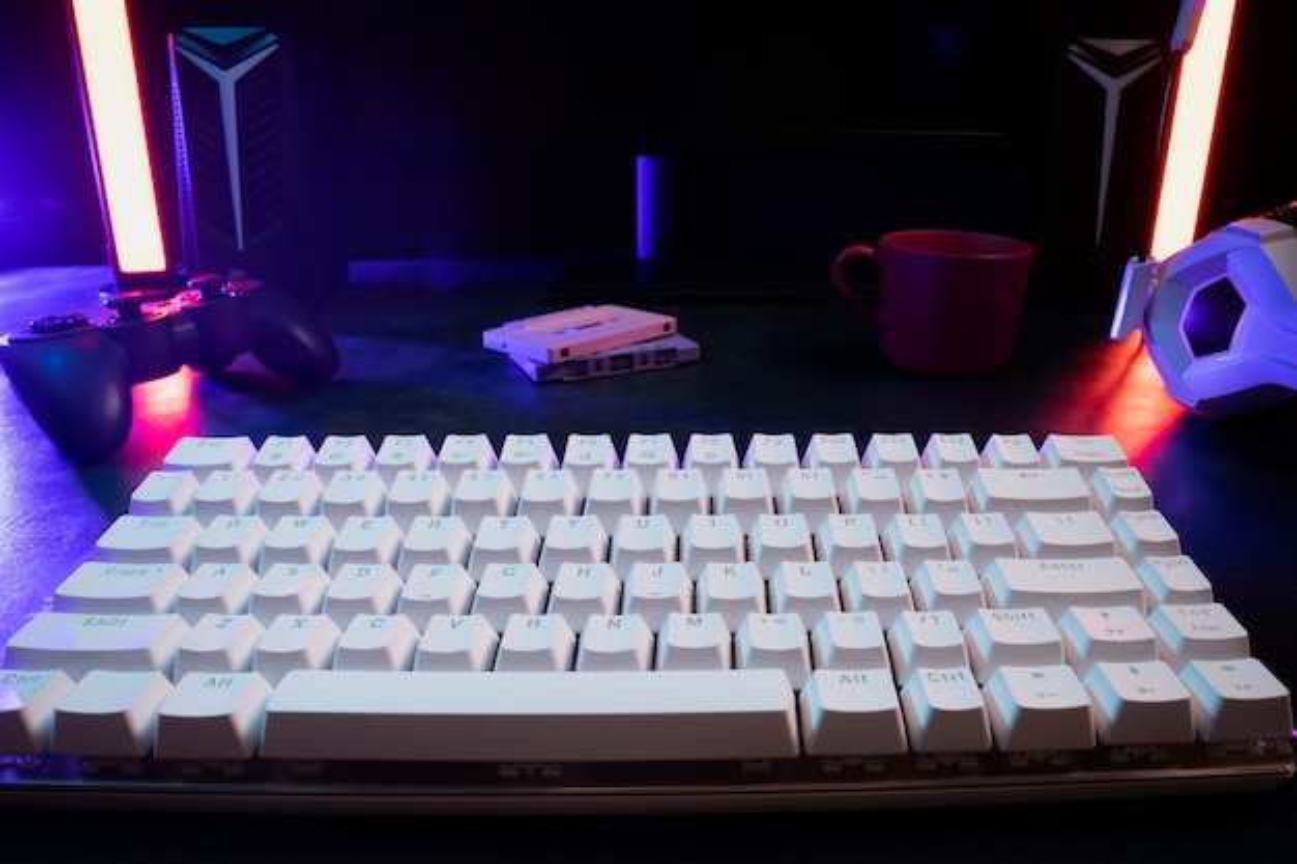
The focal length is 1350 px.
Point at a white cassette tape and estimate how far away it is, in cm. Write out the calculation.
Position in the image: (577, 332)
Edge pixels: (483, 342), (674, 322)
Size in pixels = sqrt((674 - 483)^2 + (342 - 322)^2) = 192 px
Real size ≈ 9.0 cm
Distance = focal length * real size / size in pixels = 1350 * 9.0 / 192 = 63.3 cm
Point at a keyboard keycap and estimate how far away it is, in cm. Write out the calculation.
Position in the image: (531, 715)
Edge pixels: (266, 715), (792, 715)
Size in pixels = 792 - 266 = 526 px
Real size ≈ 13.9 cm
Distance = focal length * real size / size in pixels = 1350 * 13.9 / 526 = 35.7 cm
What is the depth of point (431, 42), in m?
0.702
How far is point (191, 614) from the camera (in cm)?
38.9
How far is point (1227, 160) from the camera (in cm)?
80.0
